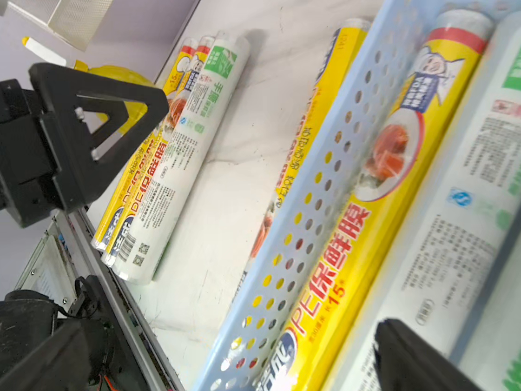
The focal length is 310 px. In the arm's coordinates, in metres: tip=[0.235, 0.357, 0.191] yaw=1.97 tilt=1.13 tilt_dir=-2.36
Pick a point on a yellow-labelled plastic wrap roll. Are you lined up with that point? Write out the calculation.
Yellow-labelled plastic wrap roll: at (408, 140)
Spot straight below the gripper: (365, 349)
Error right in the picture ≈ 0.052 m
Error up in the picture ≈ 0.116 m
Picture right, in the arm's axes = (cos(yaw), sin(yaw)) = (cos(1.97), sin(1.97)) = (-0.389, 0.921)
Picture up, in the arm's axes = (-sin(yaw), cos(yaw)) = (-0.921, -0.389)
Move = error right × picture right + error up × picture up = 0.052 × (-0.389, 0.921) + 0.116 × (-0.921, -0.389) = (-0.127, 0.003) m
Goal = tip + move = (0.235, 0.357) + (-0.127, 0.003) = (0.108, 0.360) m
Distance to move = √((-0.127)² + 0.003²) = 0.127 m
Lined up (within 0.02 m)? 0.127 ≥ 0.02, so no
